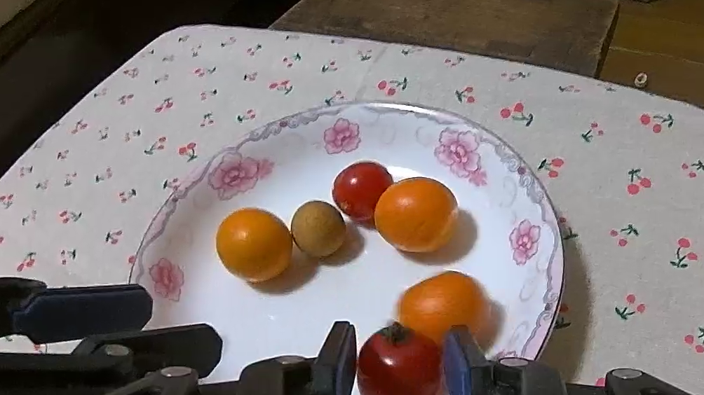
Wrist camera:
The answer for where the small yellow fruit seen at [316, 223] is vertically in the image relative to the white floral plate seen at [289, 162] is down.
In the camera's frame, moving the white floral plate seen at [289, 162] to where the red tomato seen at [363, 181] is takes 4 centimeters right, 1 centimeter down and 3 centimeters back.
